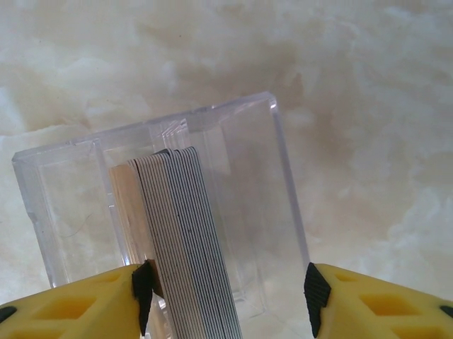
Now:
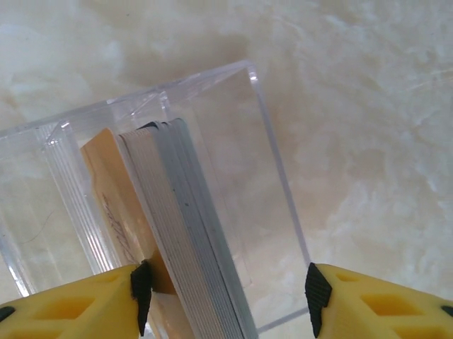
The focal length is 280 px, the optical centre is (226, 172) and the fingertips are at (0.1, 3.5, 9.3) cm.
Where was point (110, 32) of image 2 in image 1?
[165, 53]
